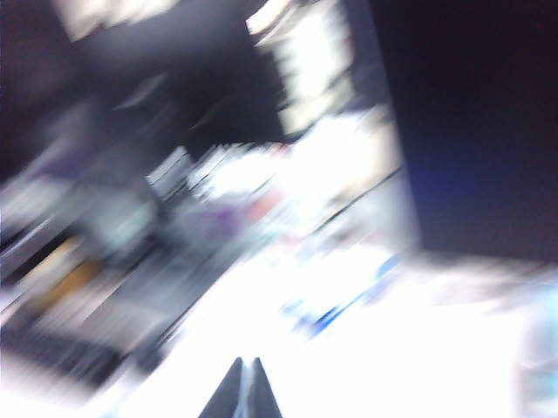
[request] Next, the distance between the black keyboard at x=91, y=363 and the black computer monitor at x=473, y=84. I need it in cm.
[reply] Approximately 69.8 centimeters
